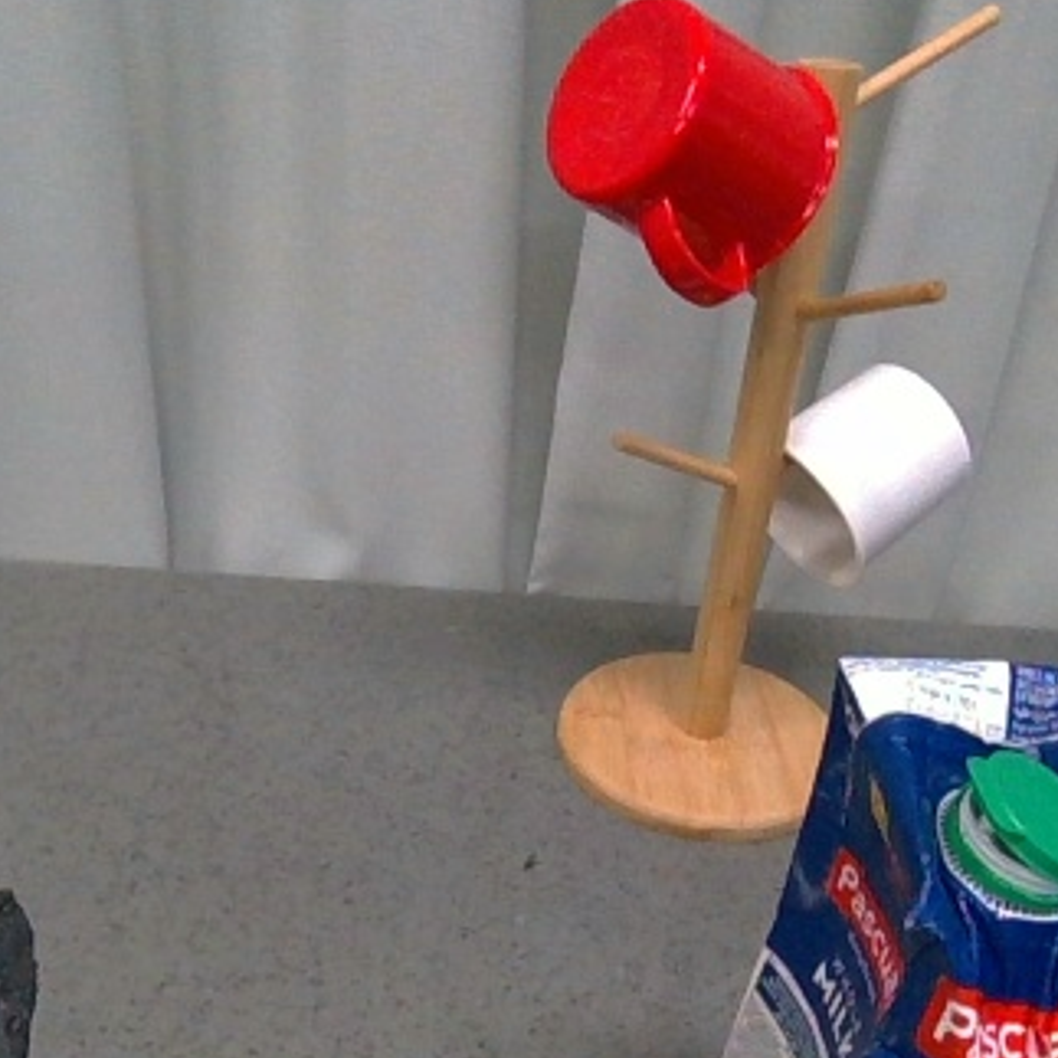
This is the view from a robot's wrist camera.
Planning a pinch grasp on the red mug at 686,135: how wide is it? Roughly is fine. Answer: approximately 0.09 m
